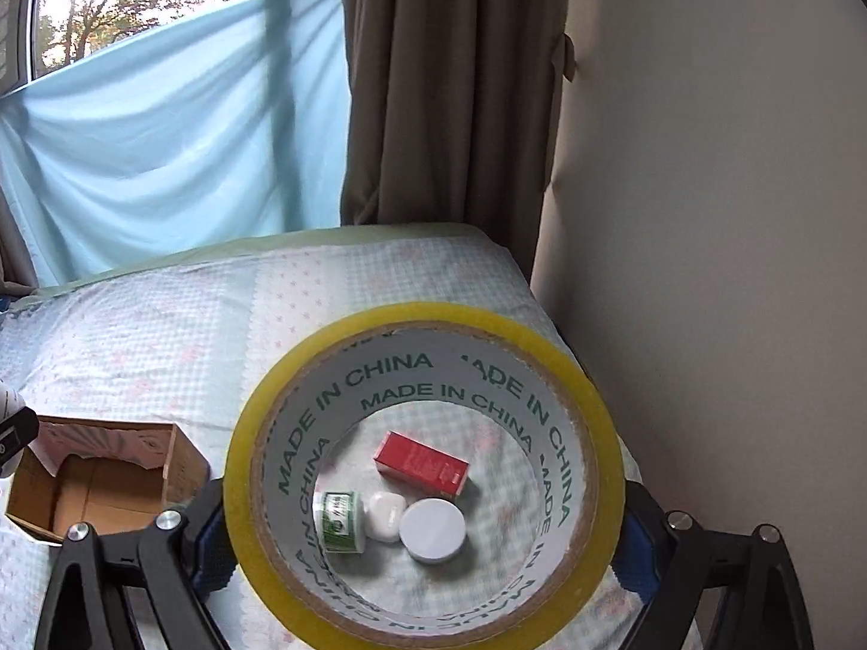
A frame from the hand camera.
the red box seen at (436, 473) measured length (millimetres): 101
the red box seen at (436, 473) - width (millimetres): 47
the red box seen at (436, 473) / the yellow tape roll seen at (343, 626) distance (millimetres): 336
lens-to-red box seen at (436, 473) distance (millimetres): 381
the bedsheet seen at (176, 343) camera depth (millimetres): 531
